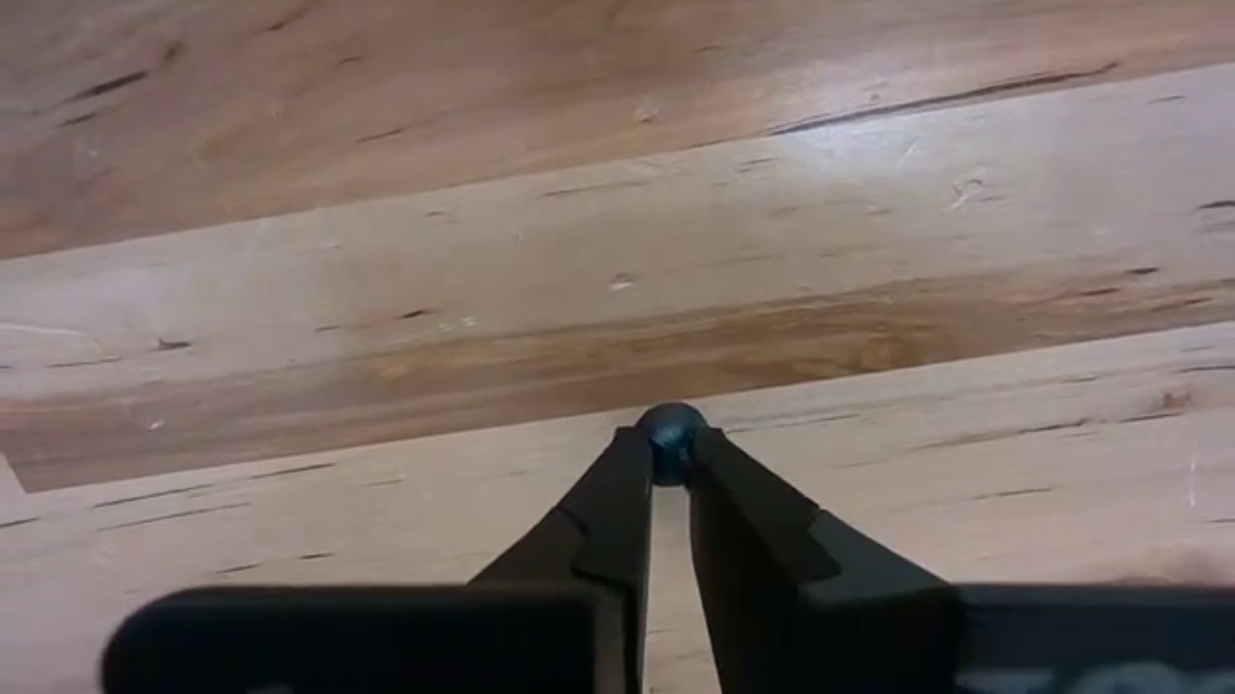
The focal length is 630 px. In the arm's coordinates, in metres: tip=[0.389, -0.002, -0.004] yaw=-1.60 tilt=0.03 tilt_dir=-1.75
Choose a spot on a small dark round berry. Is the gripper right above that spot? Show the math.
Small dark round berry: at (672, 434)
Going straight down, the gripper lands at: (673, 435)
Offset right in the picture ≈ 0.000 m
Offset up in the picture ≈ 0.003 m
Picture right, in the arm's axes = (cos(yaw), sin(yaw)) = (cos(-1.60), sin(-1.60)) = (-0.029, -1.000)
Picture up, in the arm's axes = (-sin(yaw), cos(yaw)) = (1.000, -0.029)
Move = offset right · picture right + offset up · picture up = 0.000 · (-0.029, -1.000) + 0.003 · (1.000, -0.029) = (0.003, 0.000) m
New position = tip + move = (0.389, -0.002) + (0.003, 0.000) = (0.392, -0.002) m
Distance to move = √(0.003² + 0.000²) = 0.003 m
Lined up (within 0.02 m)? 0.003 < 0.02, so yes
